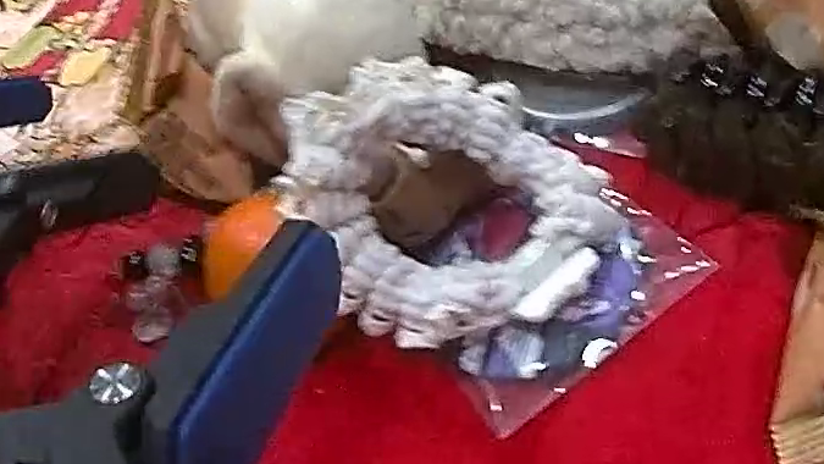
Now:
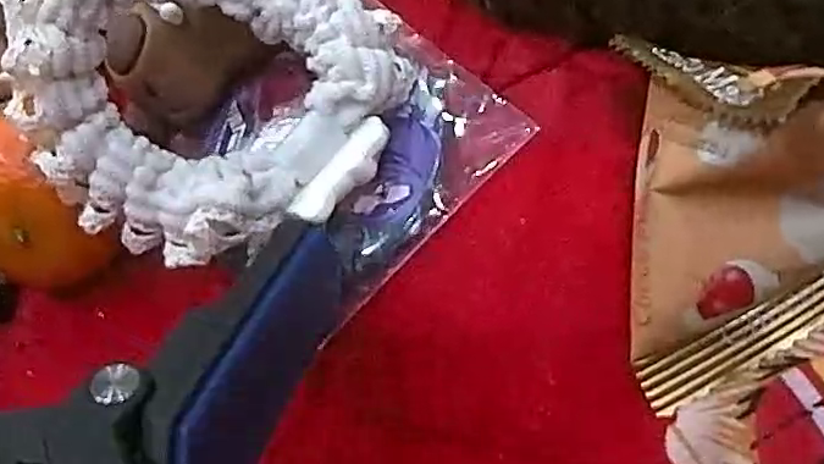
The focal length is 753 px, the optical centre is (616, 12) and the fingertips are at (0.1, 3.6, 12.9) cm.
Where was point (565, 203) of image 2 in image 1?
[734, 324]
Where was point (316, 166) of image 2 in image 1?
[537, 280]
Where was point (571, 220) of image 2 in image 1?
[739, 336]
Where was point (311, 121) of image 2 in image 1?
[537, 245]
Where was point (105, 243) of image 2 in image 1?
[346, 324]
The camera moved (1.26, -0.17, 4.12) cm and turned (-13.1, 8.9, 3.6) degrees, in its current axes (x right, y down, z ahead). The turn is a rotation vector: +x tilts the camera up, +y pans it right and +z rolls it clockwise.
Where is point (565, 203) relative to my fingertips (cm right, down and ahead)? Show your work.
In image 1: (734, 324)
Lens distortion: too large to triangulate
Estimated depth: about 12.2 cm
Right of the camera = (x - centre x) * depth / focal length = (565 - 616) * 12.2 / 753 = -0.8 cm
Down from the camera = (y - centre y) * depth / focal length = (203 - 12) * 12.2 / 753 = 3.1 cm
Offset = (right, down, depth) - fingertips = (-0.8, 3.1, 12.2) - (0.1, 3.6, 12.9) = (-0.9, -0.5, -0.7) cm
Would closing now pinch that exact spot? yes
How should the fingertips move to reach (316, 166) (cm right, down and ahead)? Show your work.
In image 1: (537, 280)
Lens distortion: too large to triangulate
Estimated depth: about 11.5 cm
Right of the camera: about -4.9 cm
Down from the camera: about 2.5 cm
Offset = (right, down, depth) - fingertips = (-4.9, 2.5, 11.5) - (0.1, 3.6, 12.9) = (-5.0, -1.1, -1.4) cm
Would closing now pinch that exact spot? no
